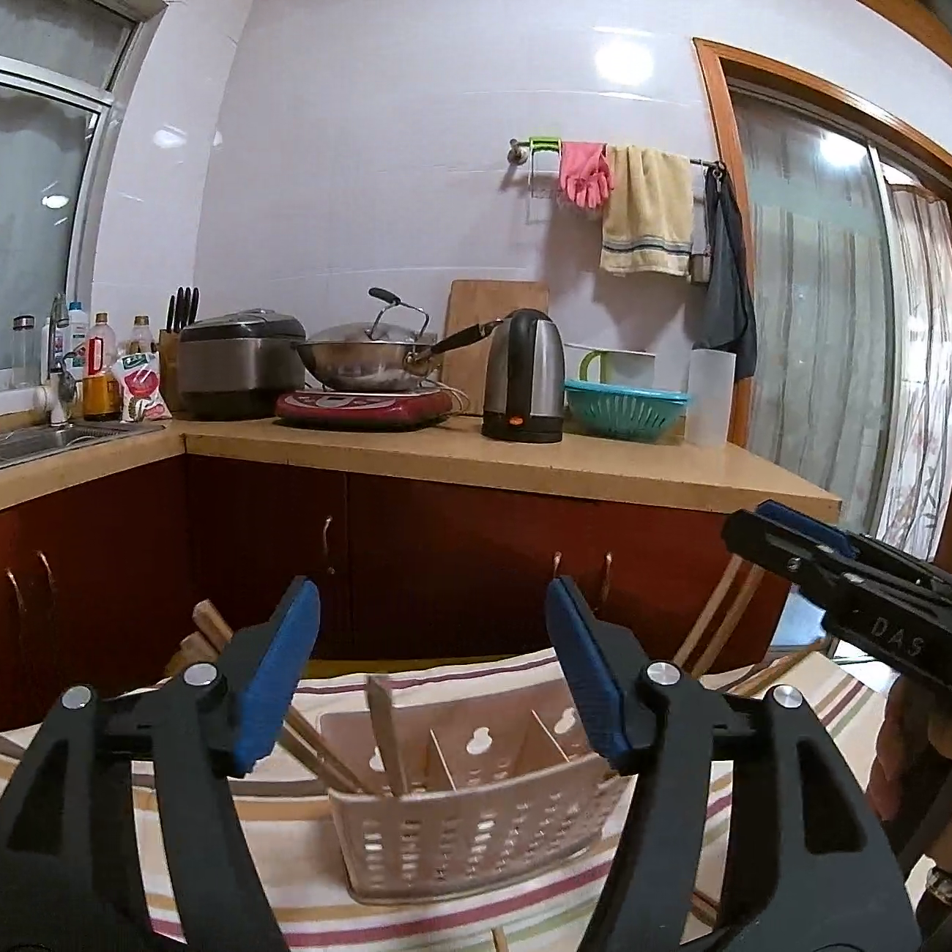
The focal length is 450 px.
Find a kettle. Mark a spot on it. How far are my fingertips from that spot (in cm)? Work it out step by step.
Where the fingertips would meet: pixel (434, 590), depth ≈ 13.1 cm
Kettle: pixel (525, 378), depth ≈ 72.5 cm
Forward = object depth - fingertip depth = 72.5 - 13.1 = 59.4 cm
Right of the fingertips ≈ 14.9 cm
Down from the fingertips ≈ -19.0 cm
Total distance = sqrt(forward^2 + right^2 + down^2) = sqrt(59.4^2 + 14.9^2 + (-19.0)^2) = 64.1 cm
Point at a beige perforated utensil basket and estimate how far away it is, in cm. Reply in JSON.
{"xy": [476, 827], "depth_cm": 17.2}
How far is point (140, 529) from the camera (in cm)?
67.0
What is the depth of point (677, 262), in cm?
88.8
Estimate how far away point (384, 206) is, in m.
1.126
